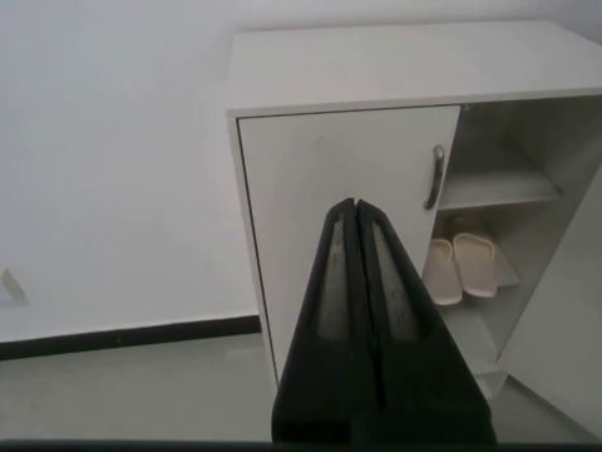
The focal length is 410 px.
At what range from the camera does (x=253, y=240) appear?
0.47 m

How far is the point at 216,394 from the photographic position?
908mm

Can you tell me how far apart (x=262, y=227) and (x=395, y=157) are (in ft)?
0.53

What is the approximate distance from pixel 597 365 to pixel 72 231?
3.014 ft

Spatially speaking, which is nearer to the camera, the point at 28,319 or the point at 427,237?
the point at 427,237

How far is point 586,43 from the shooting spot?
511 mm

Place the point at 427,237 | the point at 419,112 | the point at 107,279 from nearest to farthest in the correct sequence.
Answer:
the point at 419,112
the point at 427,237
the point at 107,279

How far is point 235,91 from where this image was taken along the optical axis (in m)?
0.40

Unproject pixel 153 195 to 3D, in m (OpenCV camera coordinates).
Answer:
(-0.256, -0.053, 0.732)

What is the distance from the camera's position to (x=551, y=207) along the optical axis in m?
0.61

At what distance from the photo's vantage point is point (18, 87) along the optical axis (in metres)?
0.59

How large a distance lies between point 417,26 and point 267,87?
289mm

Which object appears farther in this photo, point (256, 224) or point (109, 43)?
point (109, 43)

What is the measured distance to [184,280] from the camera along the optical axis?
2.883 ft

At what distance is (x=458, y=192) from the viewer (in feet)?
1.96

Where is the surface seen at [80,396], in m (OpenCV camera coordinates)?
(-0.481, 0.373, 0.917)

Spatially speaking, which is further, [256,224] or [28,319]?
[28,319]

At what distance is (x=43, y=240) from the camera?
2.534ft

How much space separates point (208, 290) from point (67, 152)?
0.39 meters

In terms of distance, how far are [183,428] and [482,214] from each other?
2.501 ft

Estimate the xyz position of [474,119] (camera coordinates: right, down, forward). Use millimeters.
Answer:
(304, -186, 707)

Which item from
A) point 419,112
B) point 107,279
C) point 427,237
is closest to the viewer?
point 419,112

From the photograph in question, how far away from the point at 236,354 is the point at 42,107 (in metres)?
0.63
